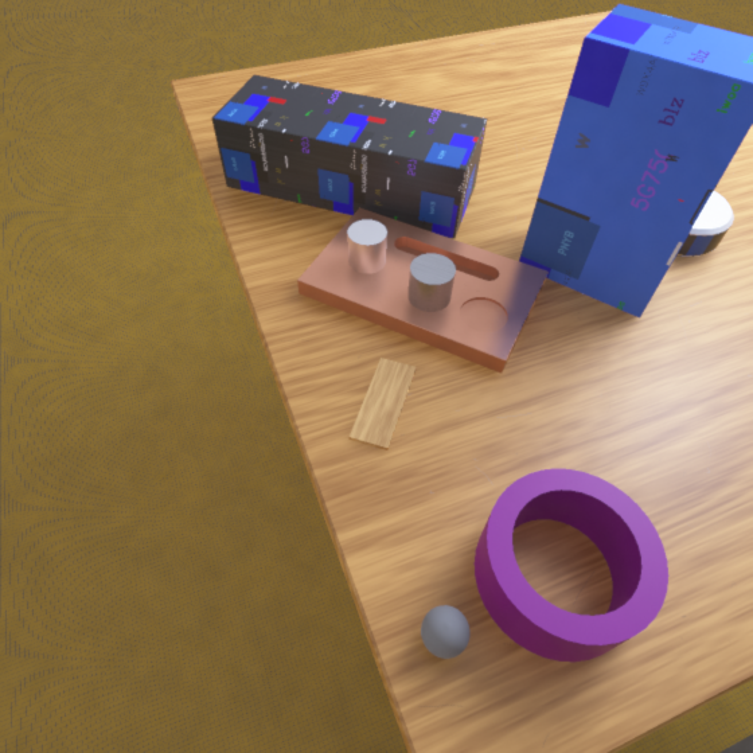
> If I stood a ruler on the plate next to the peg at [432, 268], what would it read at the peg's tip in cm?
3.3
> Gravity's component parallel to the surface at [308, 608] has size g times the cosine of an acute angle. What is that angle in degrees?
90
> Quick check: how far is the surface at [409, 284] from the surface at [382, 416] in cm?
12.2
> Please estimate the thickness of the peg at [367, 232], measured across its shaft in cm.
3.5
